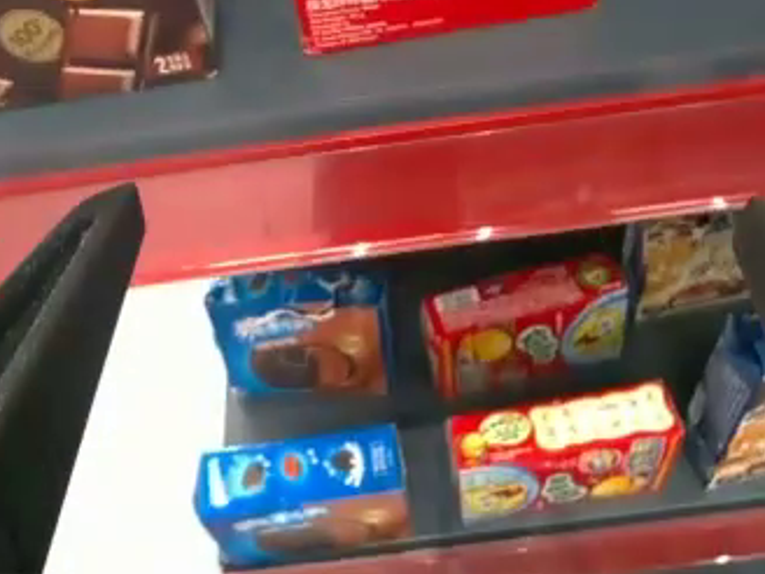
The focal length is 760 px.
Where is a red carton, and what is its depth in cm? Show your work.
Pixel: (577, 449)
Endpoints: (457, 471), (682, 432)
Apparent size = √((682 - 457)² + (471 - 432)²) = 228 px
True size ≈ 14.5 cm
Depth = focal length · true size / apparent size = 760 · 14.5 / 228 = 48.3 cm
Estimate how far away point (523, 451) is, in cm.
48.4
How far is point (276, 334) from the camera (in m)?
0.585
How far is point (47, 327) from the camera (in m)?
0.094
